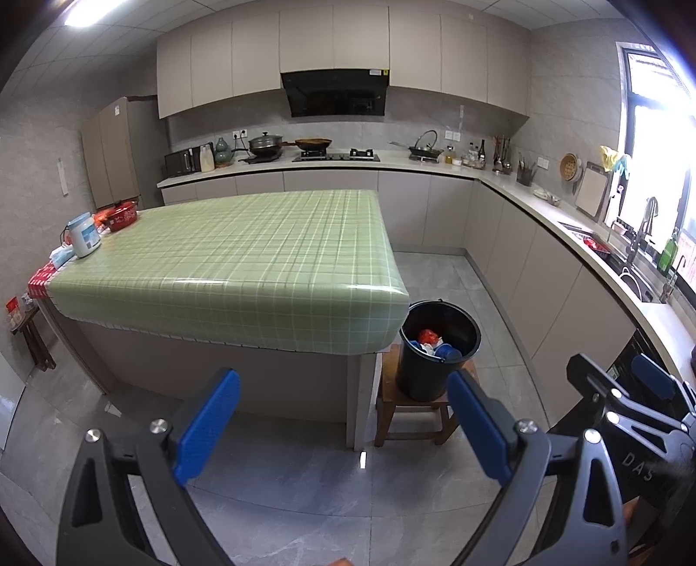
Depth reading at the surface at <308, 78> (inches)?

About 65.5 in

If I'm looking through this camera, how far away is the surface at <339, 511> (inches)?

About 31.8 in

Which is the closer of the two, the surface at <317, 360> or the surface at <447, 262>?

The surface at <317, 360>

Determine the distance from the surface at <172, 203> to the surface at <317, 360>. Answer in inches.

About 93.0 in

